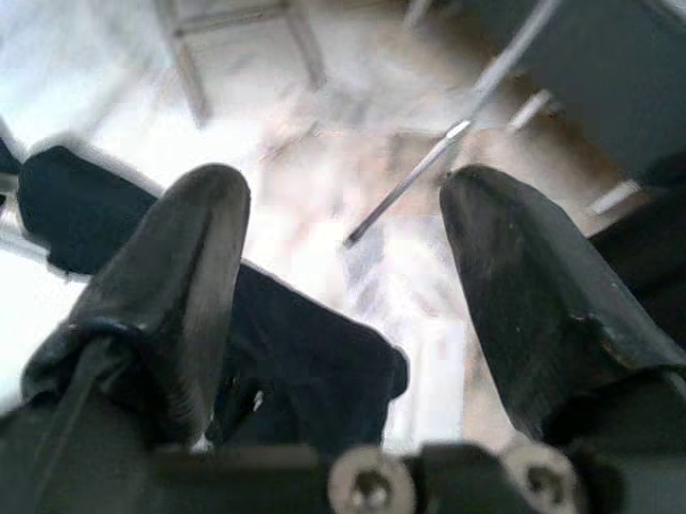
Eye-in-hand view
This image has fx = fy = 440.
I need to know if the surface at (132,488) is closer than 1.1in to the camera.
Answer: no
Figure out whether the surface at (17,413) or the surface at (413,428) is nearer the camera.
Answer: the surface at (17,413)
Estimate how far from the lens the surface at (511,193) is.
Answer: 3.0in
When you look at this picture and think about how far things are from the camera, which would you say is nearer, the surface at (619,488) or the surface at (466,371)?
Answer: the surface at (619,488)
